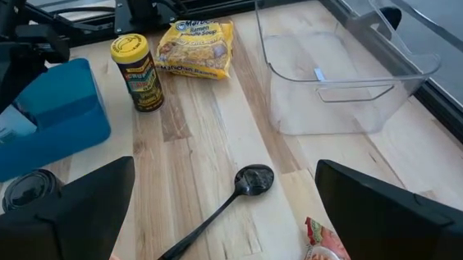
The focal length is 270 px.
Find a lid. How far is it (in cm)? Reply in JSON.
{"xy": [130, 46], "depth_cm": 33.8}
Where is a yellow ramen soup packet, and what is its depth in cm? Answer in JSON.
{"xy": [194, 52], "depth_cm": 42.4}
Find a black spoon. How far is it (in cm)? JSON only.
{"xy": [254, 179], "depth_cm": 31.4}
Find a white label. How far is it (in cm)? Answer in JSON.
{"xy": [7, 126], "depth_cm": 31.3}
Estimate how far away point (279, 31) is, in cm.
51.0
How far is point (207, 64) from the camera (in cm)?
41.0
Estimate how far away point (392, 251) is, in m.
0.07
